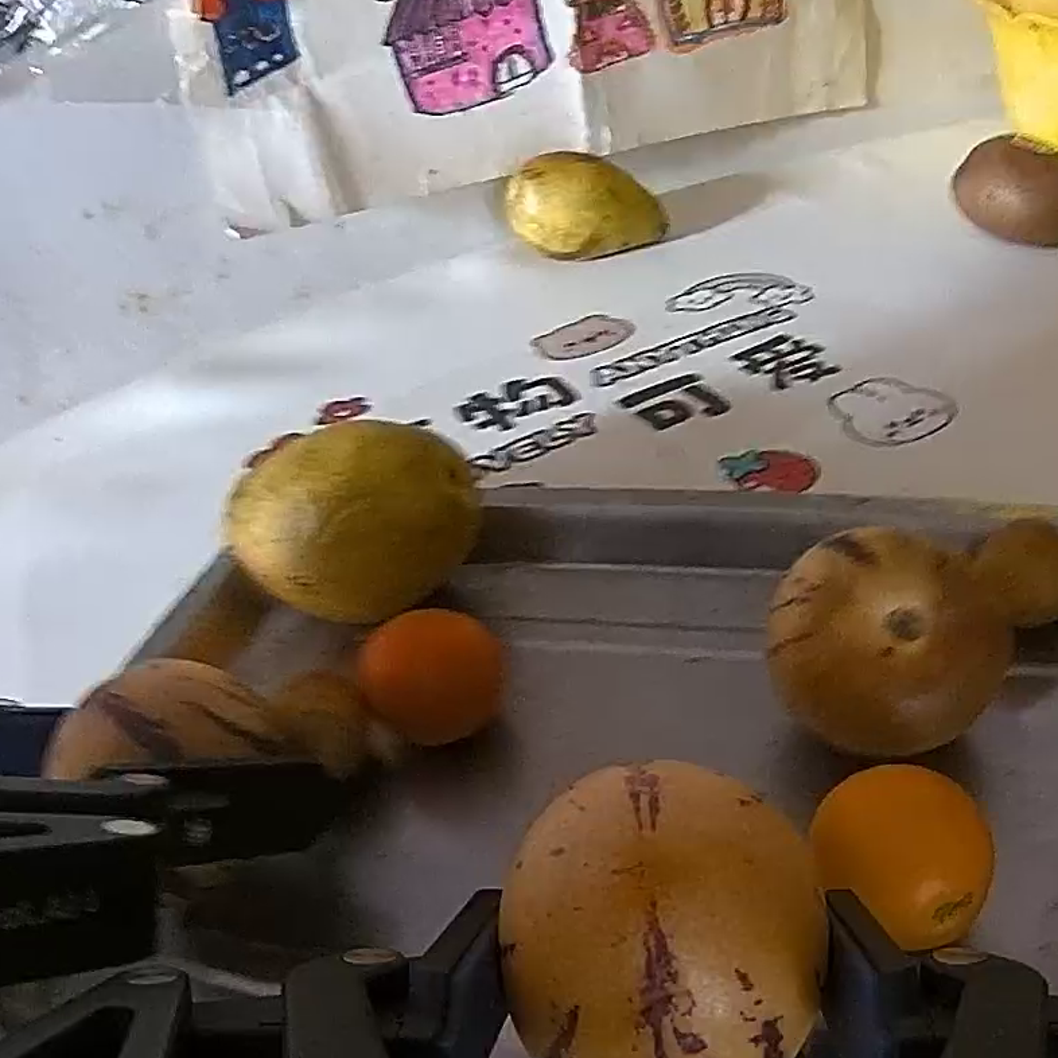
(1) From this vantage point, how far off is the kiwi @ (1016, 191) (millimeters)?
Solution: I'd estimate 391 millimeters.
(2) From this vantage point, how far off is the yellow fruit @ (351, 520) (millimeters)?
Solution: I'd estimate 238 millimeters.
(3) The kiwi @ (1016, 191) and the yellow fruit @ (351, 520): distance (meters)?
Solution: roughly 0.33 meters
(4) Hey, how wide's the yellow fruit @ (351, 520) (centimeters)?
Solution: Probably around 6 centimeters.
